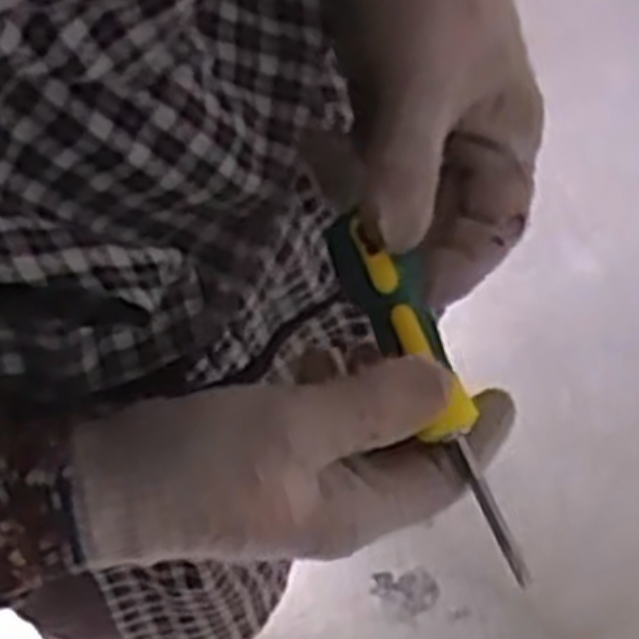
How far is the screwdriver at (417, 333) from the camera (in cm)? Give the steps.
Edges: (345, 217), (529, 582)
Physical span across the view ≈ 15.2 cm
Apparent span = √((529 − 345)² + (582 − 217)²) = 409 px
Focal length ≈ 1190 px
Distance from the camera = focal length × physical span ÷ apparent span = 1190 × 15.2 ÷ 409 = 44.2 cm
